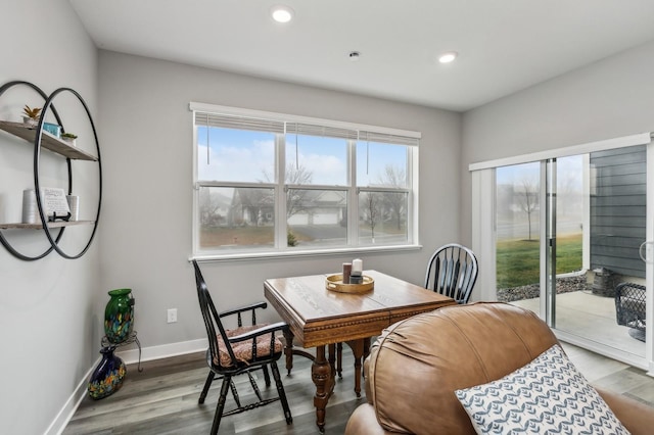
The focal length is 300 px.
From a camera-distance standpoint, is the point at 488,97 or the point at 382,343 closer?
the point at 382,343

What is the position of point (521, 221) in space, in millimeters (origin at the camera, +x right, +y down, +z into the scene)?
(2277, 42, 3537)

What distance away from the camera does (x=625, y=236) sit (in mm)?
2707

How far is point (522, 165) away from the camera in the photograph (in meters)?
3.50

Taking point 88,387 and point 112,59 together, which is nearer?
point 88,387

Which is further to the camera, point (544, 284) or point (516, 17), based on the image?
point (544, 284)

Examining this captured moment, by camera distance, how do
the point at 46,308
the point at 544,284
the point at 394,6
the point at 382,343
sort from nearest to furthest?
the point at 382,343 → the point at 46,308 → the point at 394,6 → the point at 544,284

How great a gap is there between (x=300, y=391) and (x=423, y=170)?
9.70ft

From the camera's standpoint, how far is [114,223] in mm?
2590

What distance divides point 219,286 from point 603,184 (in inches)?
149

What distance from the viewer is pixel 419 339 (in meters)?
1.03

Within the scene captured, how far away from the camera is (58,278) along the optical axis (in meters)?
1.84

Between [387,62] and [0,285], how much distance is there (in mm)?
3022

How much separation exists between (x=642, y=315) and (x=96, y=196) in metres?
4.68

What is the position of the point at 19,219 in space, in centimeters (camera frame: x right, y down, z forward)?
(-147, 1, 145)

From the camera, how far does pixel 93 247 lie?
7.96 ft

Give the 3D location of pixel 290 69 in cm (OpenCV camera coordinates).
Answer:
(-35, -142, 291)

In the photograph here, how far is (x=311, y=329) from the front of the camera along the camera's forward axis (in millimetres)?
1599

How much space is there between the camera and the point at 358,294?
6.97 ft

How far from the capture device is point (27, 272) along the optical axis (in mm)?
1518

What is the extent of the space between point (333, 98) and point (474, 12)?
1.63 meters

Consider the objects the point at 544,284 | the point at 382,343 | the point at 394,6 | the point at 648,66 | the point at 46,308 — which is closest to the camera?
the point at 382,343

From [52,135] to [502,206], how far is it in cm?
420
